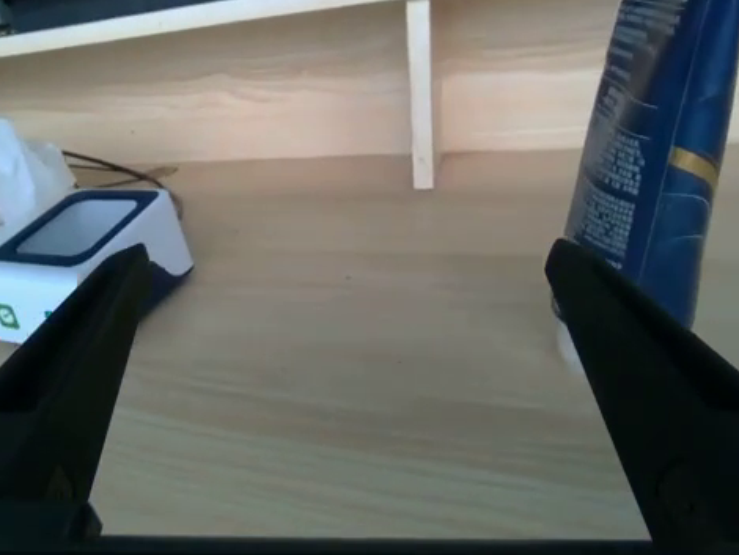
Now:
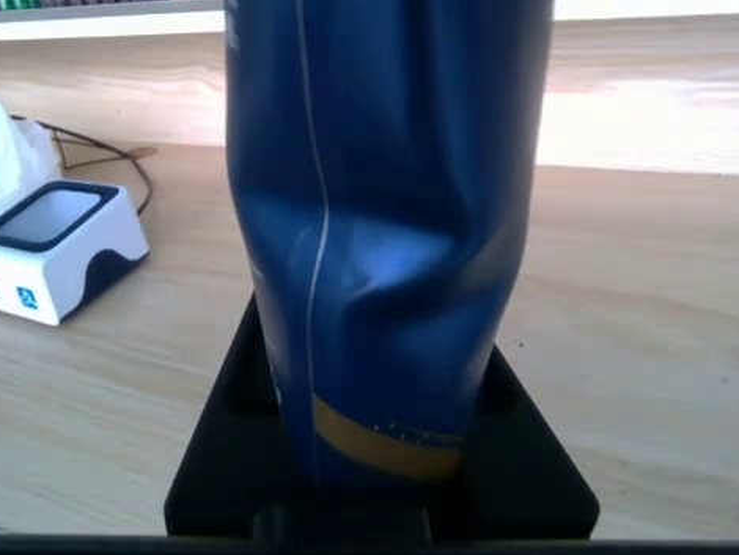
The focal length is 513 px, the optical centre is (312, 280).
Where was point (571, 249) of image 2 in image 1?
hidden
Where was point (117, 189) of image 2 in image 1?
[155, 192]
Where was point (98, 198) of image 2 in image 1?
[134, 204]
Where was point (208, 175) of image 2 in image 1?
[242, 187]
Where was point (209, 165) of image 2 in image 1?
[241, 178]
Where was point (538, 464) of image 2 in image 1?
on the gripper
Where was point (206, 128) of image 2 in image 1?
[231, 141]
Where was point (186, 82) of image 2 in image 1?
[207, 94]
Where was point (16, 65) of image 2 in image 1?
[20, 92]
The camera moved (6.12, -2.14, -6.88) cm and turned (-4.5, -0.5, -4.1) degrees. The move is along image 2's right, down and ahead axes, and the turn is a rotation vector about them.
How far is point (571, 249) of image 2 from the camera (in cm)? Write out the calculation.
Match in image 1: hidden, so can't triangulate
Estimated depth ~ 39.9 cm
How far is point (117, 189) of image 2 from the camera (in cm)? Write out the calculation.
Match in image 1: (155, 192)
Lens distortion: small
Corrected for the turn = (155, 192) rotated by (4.5, 0.5, 4.1) degrees = (165, 139)
Shift in y = 139 - 189 = -50 px
Pixels from centre = 139 - 280 = -141 px
Depth = (focal length * move down - pixels from centre * move ahead) / shift = (513 * (-2.14) - (-141) * (-6.88)) / (-50) = (-1097.82 - 970.08) / (-50) = -2067.9 / (-50) = 41.4 cm
